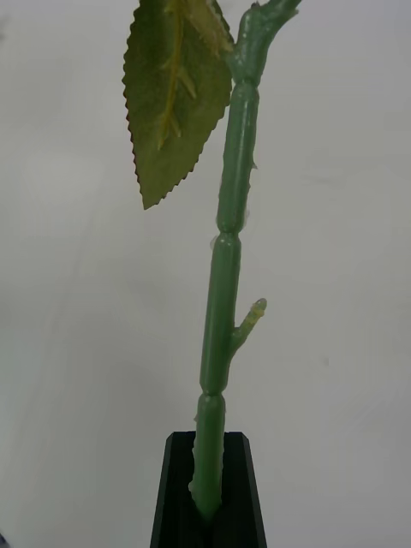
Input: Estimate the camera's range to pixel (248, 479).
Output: It's roughly 8.3 cm from the lens.
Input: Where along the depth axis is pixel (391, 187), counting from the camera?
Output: Roughly 24.4 cm from the viewpoint.
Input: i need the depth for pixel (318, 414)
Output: About 24.6 cm.
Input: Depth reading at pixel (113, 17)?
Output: 42.6 cm.
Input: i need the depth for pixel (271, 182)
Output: 29.1 cm, roughly.
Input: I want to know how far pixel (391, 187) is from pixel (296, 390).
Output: About 16.6 cm.
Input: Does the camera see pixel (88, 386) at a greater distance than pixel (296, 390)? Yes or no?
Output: Yes
